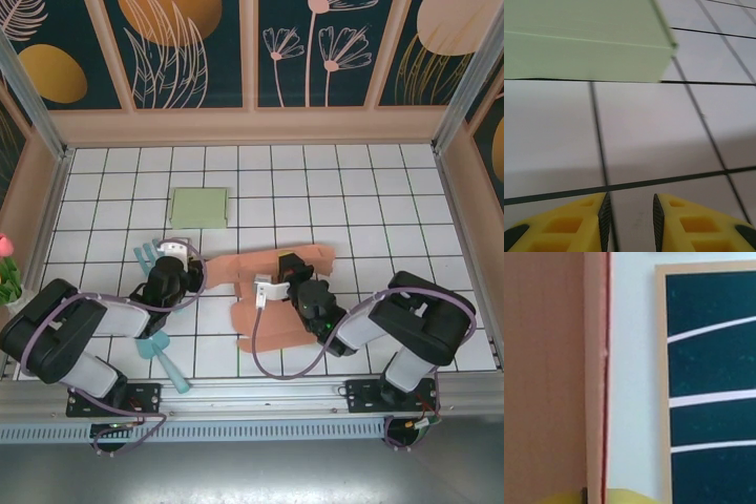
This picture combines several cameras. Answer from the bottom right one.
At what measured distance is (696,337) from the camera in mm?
567

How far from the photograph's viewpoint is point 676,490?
60.5 centimetres

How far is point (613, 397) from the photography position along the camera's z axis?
1.919ft

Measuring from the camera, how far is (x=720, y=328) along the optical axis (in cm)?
56.4

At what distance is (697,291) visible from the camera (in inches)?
21.94

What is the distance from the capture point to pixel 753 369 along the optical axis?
22.43 inches

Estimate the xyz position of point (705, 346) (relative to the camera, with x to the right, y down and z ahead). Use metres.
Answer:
(0.082, -0.036, 0.569)

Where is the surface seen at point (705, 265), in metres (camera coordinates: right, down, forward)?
(0.081, -0.122, 0.551)

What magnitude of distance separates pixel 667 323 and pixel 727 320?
2.51 inches

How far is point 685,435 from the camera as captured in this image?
0.59 metres

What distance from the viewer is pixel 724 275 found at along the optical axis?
55.2cm

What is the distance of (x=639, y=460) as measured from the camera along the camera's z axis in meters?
0.60

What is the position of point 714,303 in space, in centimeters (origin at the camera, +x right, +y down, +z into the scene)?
(9.1, -8.1, 55.9)

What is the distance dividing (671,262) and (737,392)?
16.0cm
